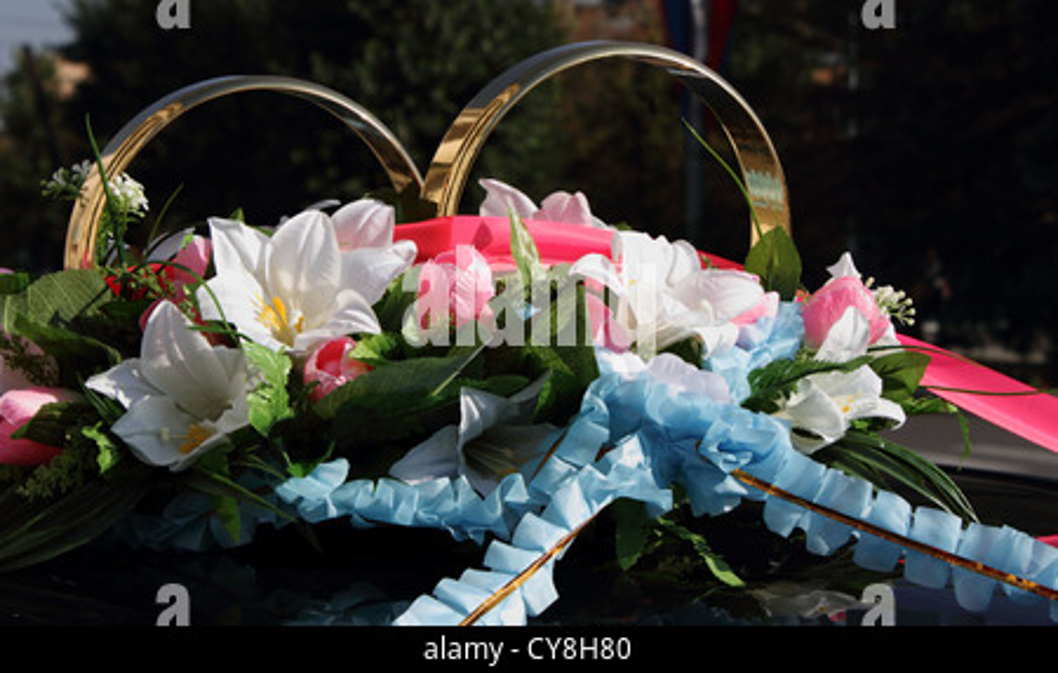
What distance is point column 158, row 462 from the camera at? roughly 1.117 m
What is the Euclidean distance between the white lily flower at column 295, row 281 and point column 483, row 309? roughly 0.132 m
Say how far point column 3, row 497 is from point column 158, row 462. roughly 0.123 m
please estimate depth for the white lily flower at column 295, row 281 roughly 1.202 m
